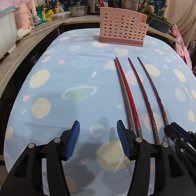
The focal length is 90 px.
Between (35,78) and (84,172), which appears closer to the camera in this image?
(84,172)

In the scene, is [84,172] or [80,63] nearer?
[84,172]

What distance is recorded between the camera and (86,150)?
12.6cm

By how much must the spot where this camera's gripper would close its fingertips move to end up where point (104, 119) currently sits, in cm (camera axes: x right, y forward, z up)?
(1.2, 2.4, -0.3)

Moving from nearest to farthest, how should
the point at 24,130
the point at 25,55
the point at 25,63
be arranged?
1. the point at 24,130
2. the point at 25,55
3. the point at 25,63

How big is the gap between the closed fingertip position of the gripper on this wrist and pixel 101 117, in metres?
0.027

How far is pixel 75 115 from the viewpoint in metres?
0.157

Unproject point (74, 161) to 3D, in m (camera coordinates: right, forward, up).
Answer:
(-0.036, 0.116, -0.097)

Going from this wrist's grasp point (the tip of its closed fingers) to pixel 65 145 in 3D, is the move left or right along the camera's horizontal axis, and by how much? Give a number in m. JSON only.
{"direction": "left", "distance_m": 0.029}

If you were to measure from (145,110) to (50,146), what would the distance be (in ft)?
0.547

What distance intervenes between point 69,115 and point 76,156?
0.072 metres

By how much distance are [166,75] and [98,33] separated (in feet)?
1.140

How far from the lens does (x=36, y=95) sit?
17.7 centimetres

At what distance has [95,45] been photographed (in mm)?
289

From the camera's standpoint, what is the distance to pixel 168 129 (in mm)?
129

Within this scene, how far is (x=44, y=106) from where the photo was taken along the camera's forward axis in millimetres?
164

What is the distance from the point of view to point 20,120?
0.466ft

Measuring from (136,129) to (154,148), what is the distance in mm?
77

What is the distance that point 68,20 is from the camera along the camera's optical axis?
1.578 feet

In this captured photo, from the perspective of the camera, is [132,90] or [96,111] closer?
[96,111]

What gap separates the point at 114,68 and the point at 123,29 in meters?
0.178

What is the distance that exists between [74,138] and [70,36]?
1.434 ft

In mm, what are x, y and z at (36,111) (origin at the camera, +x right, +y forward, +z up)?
(-124, 157, -27)

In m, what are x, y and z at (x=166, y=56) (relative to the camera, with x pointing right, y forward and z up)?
(0.294, 0.290, 0.178)

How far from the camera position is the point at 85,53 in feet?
0.844

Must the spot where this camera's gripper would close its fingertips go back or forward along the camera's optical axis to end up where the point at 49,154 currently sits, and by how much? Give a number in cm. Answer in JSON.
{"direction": "back", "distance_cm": 7.5}

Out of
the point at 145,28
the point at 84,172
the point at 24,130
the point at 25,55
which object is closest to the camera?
the point at 84,172
